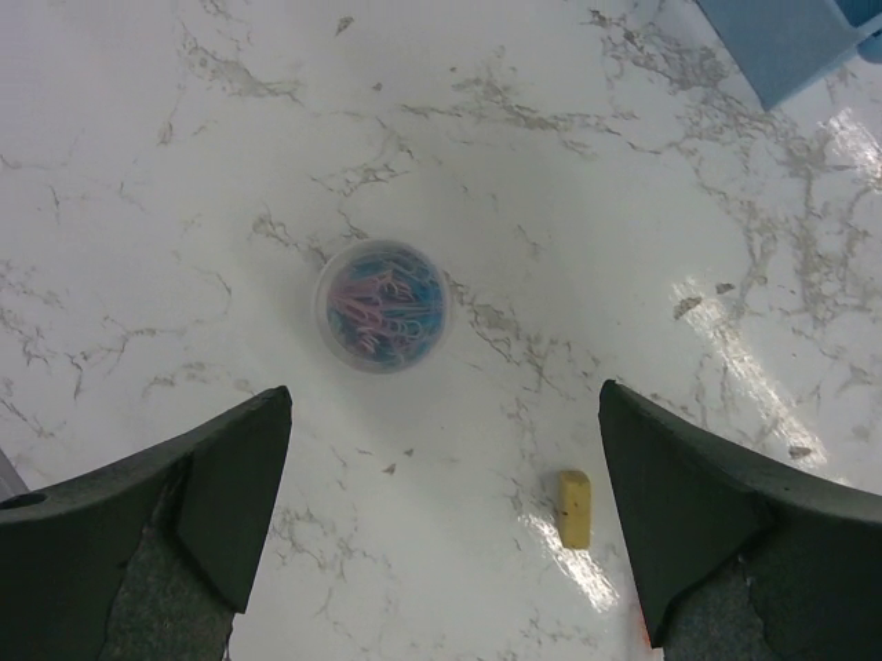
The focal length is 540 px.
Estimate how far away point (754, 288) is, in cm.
26.7
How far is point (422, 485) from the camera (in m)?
0.280
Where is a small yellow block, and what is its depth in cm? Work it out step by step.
Position in the image: (573, 517)
Opposite edges: (574, 471), (574, 548)
Span in the image = 548 - 471 = 77 px
Real span: about 3.6 cm
Depth = focal length * real span / span in the image = 540 * 3.6 / 77 = 25.2 cm
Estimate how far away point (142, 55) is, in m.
0.287
